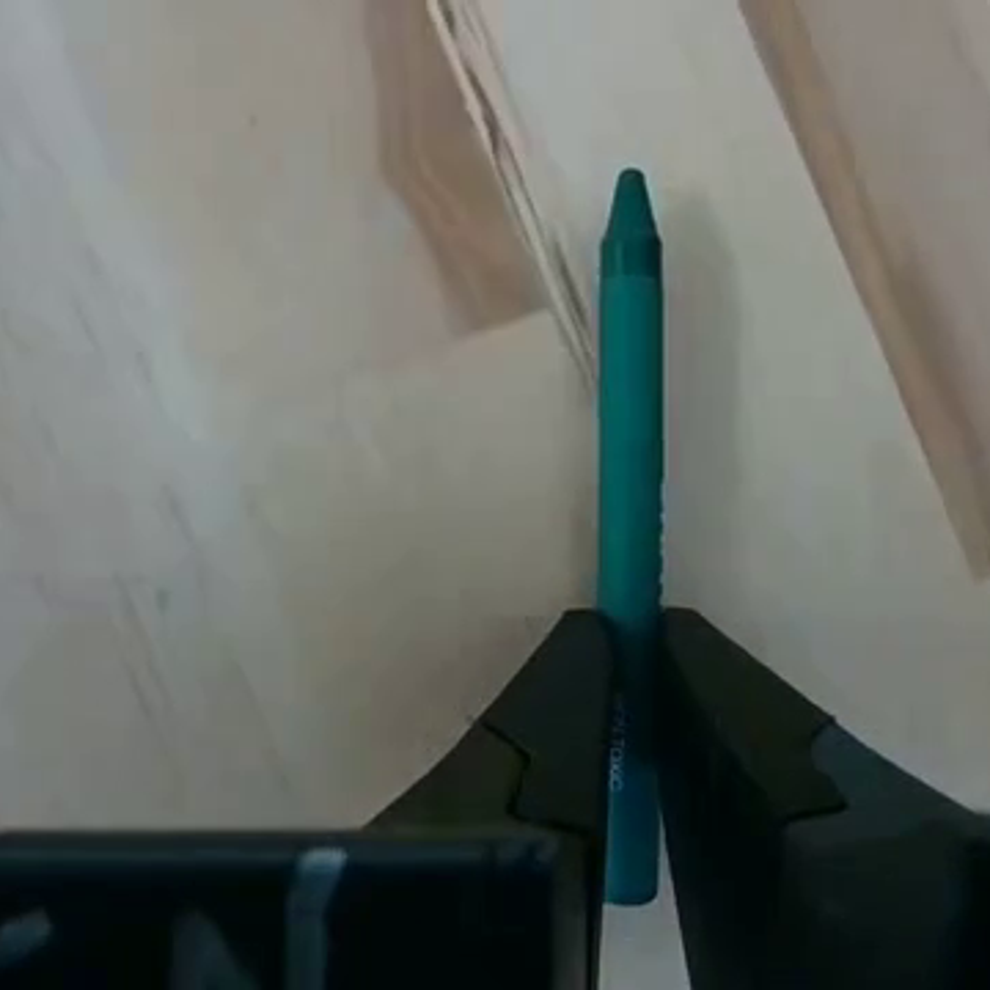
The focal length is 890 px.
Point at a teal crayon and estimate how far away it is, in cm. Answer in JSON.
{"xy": [628, 413], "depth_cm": 10.5}
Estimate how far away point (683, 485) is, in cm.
11.5
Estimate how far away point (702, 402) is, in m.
0.116
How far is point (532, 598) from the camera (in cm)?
10.9
